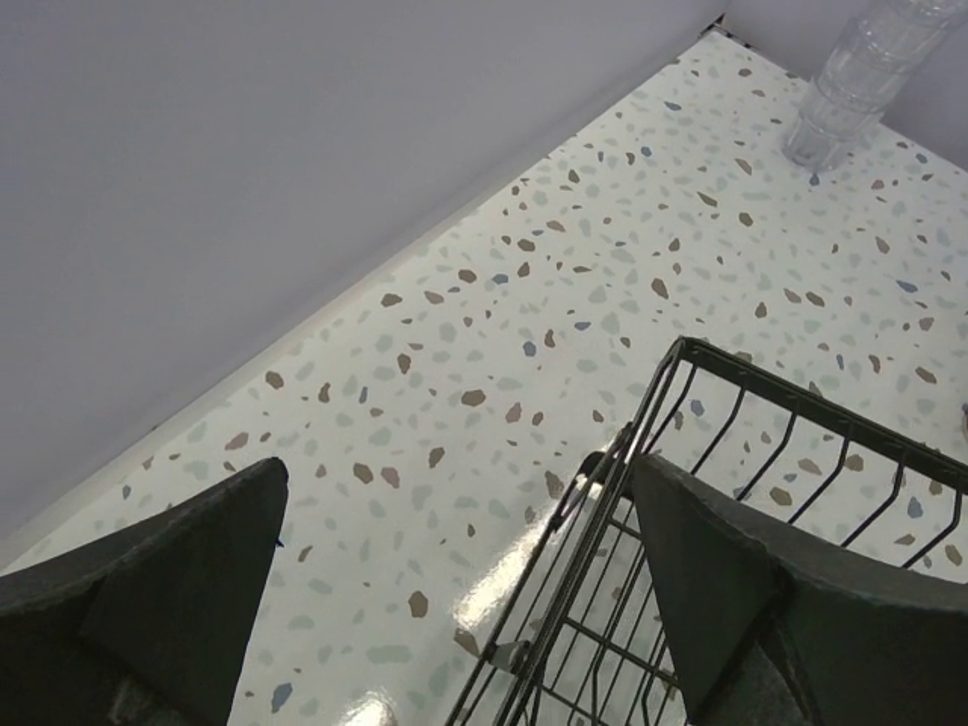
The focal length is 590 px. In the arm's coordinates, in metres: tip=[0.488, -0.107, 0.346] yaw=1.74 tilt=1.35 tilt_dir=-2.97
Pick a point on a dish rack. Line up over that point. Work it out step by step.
Dish rack: at (577, 654)
Spot straight below the gripper: (475, 615)
Gap right in the image ≈ 0.074 m
Gap up in the image ≈ -0.026 m
Image right, in the arm's axes = (cos(yaw), sin(yaw)) = (cos(1.74), sin(1.74)) = (-0.168, 0.986)
Image up, in the arm's axes = (-sin(yaw), cos(yaw)) = (-0.986, -0.168)
Move = gap right × image right + gap up × image up = 0.074 × (-0.168, 0.986) + (-0.026) × (-0.986, -0.168) = (0.013, 0.077) m
New position = tip + move = (0.488, -0.107) + (0.013, 0.077) = (0.501, -0.030) m
Distance to move = √(0.013² + 0.077²) = 0.078 m
Lined up before the move (within 0.02 m)? 0.078 ≥ 0.02, so no
